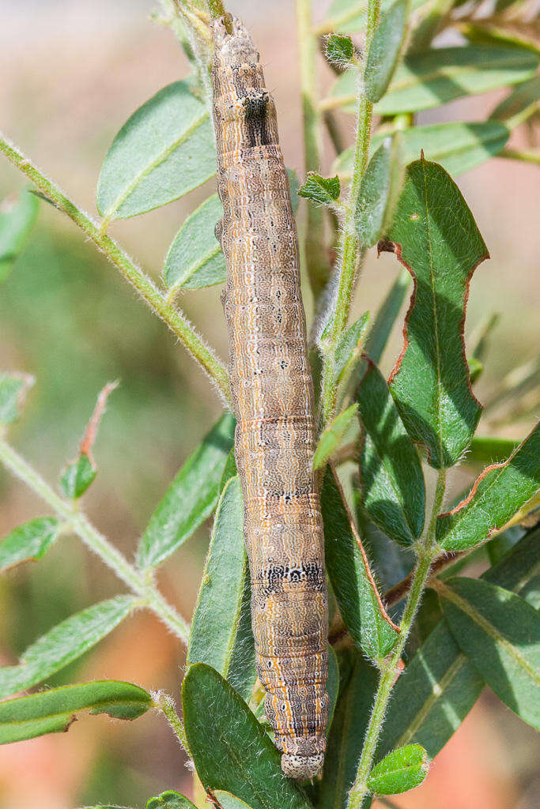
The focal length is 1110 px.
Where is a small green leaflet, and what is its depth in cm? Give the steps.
Pixel: (436, 312)
Edge pixels: (432, 164), (439, 468)
Size in pixels = sqrt((439 - 432)**2 + (468 - 164)**2) = 304 px
Real size ~ 2.0 cm
Distance = focal length * real size / size in pixels = 1110 * 2.0 / 304 = 7.3 cm
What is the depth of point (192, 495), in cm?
9.0
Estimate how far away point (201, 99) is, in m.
0.087
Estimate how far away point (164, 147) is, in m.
0.087
